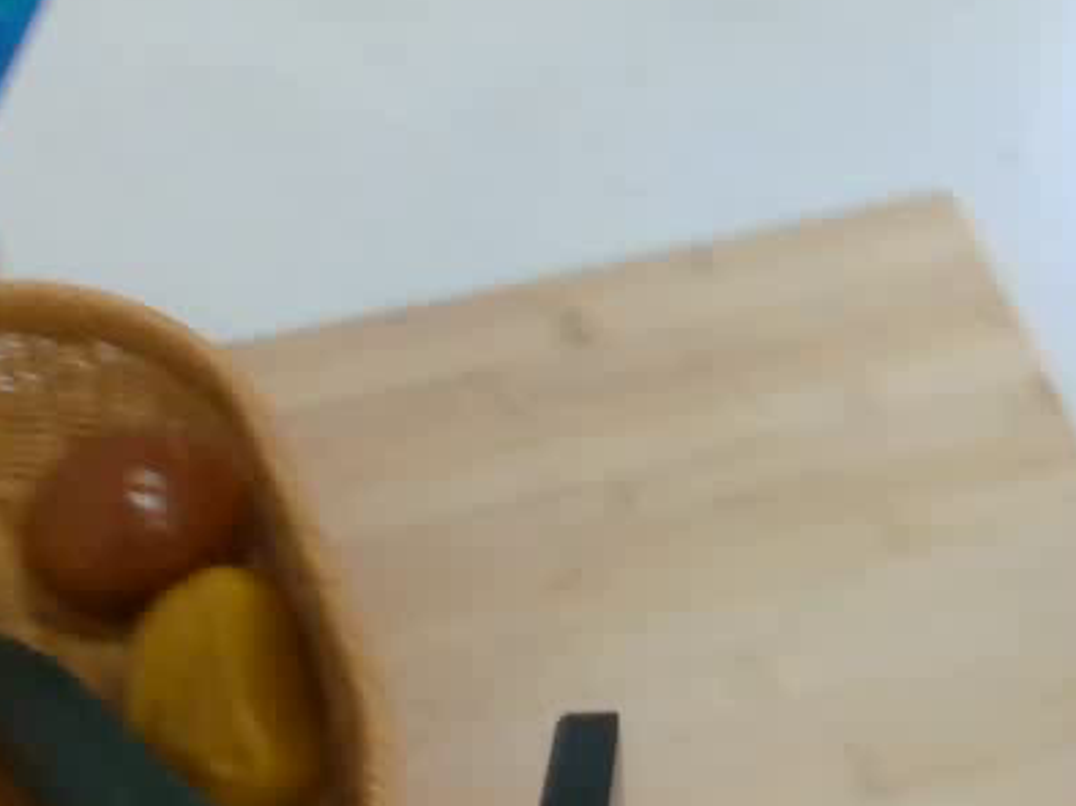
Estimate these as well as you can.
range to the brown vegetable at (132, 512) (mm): 585
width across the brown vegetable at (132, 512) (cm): 8.0
